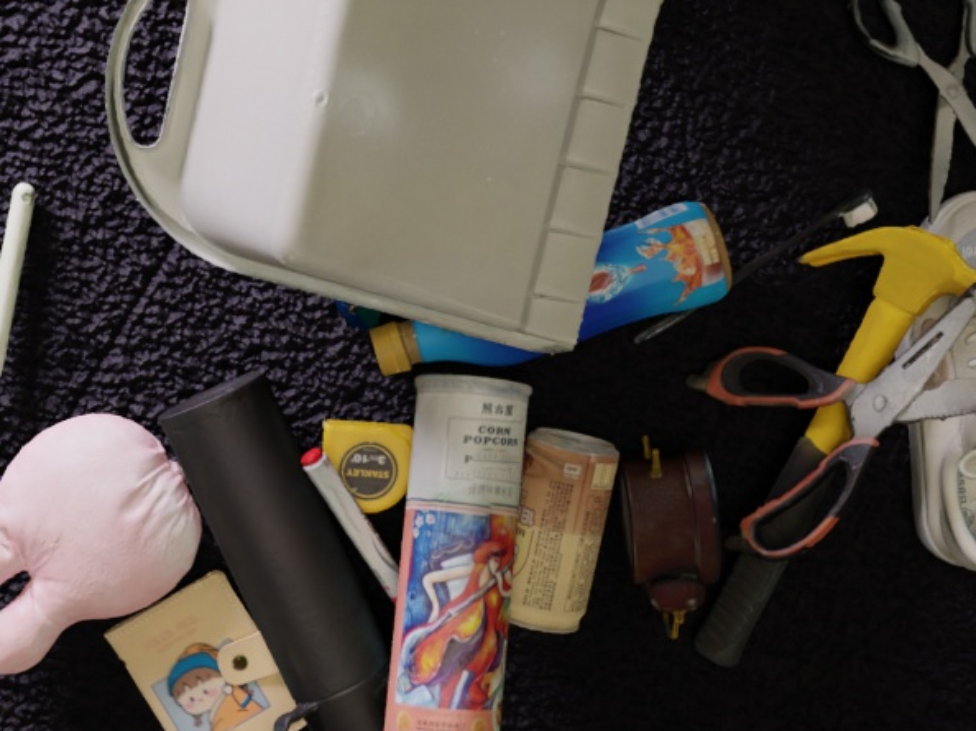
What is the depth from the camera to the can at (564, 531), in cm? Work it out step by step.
Opposite edges: (574, 432), (546, 633)
True size parallel to the image plane ≈ 12.5 cm
Size in the image = √((574 - 546)² + (633 - 432)²) = 203 px
Focal length ≈ 1510 px
Depth = focal length · true size / size in the image = 1510 · 12.5 / 203 = 93.0 cm
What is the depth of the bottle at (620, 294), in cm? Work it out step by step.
Opposite edges: (376, 360), (726, 243)
True size parallel to the image plane ≈ 22.3 cm
Size in the image = √((726 - 376)² + (360 - 243)²) = 369 px
Depth = focal length · true size / size in the image = 1510 · 22.3 / 369 = 91.3 cm
